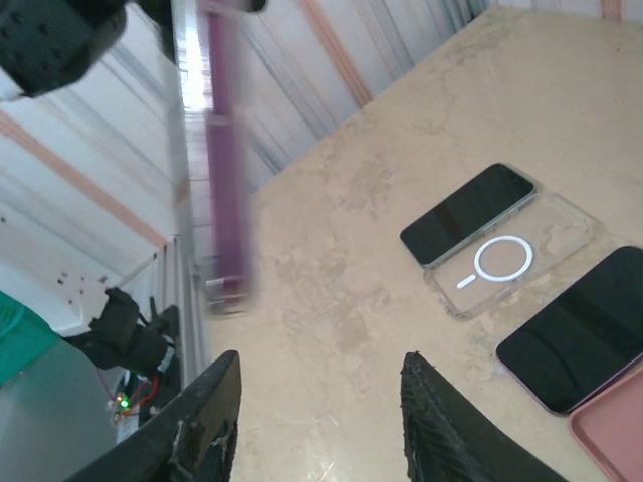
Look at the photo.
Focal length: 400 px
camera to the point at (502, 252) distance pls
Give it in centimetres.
39.8
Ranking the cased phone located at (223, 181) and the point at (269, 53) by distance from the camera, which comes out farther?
point at (269, 53)
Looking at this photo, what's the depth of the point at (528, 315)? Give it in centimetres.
34.8
